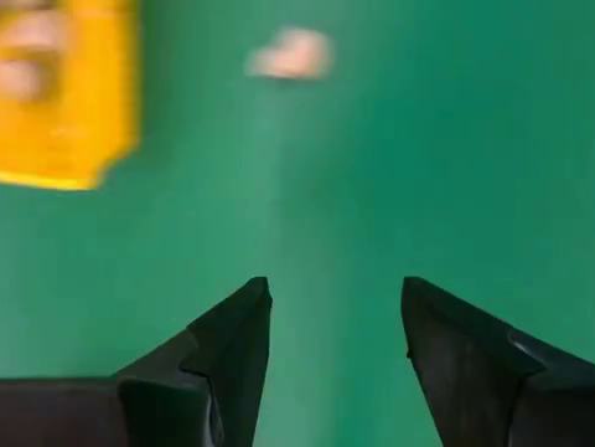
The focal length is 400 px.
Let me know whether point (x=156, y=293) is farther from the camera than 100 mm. Yes
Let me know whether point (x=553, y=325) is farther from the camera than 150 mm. Yes
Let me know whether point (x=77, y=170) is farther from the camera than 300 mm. No
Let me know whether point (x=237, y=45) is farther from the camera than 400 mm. No
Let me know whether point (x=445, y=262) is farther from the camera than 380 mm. No
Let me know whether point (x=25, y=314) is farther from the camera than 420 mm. No
